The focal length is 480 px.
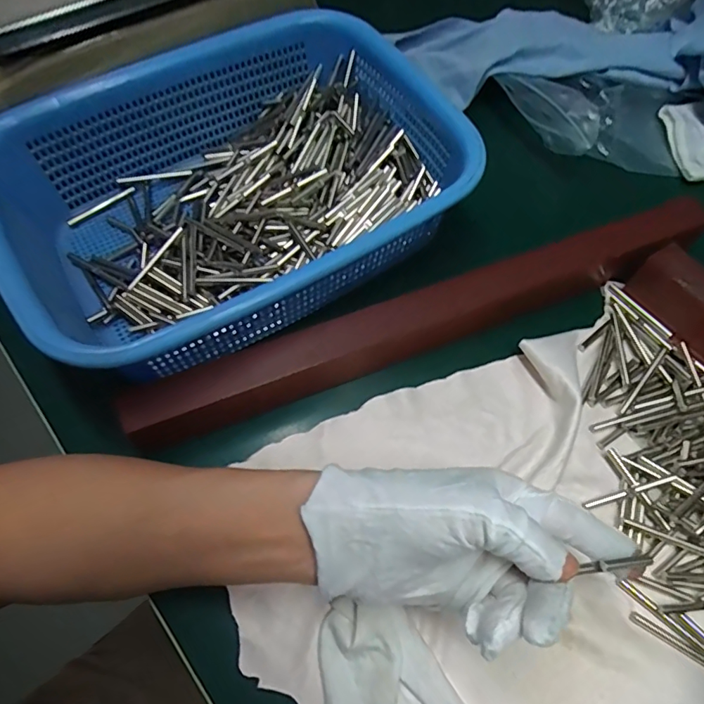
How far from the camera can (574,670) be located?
0.23 meters

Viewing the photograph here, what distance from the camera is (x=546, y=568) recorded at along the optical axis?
179 mm

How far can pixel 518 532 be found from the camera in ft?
0.58

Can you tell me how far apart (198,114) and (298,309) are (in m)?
0.17

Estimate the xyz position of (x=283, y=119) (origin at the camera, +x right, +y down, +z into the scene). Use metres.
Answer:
(-0.050, -0.173, 0.378)

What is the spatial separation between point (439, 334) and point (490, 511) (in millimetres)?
144

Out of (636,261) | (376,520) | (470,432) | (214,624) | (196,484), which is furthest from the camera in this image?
(636,261)

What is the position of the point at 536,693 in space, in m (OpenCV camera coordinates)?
(0.094, 0.173, 0.224)

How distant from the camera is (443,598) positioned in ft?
0.68

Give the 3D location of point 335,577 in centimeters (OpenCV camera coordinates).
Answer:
(-0.7, 9.7, 19.7)

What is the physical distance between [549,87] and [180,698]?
573 millimetres

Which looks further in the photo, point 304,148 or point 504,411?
point 304,148

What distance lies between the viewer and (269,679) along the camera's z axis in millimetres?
229

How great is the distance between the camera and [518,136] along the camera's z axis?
0.45 meters

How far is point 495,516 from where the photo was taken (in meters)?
0.18

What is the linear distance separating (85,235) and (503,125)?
0.35 metres

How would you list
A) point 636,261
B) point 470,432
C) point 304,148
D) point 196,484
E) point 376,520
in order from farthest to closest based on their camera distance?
point 304,148 > point 636,261 > point 470,432 > point 196,484 > point 376,520

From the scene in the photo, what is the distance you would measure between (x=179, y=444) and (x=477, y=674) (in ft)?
0.68

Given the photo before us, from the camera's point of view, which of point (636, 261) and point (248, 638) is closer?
point (248, 638)

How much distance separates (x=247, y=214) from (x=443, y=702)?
1.048ft

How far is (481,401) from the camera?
303 millimetres

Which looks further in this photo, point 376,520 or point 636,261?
point 636,261

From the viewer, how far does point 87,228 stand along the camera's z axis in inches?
13.64
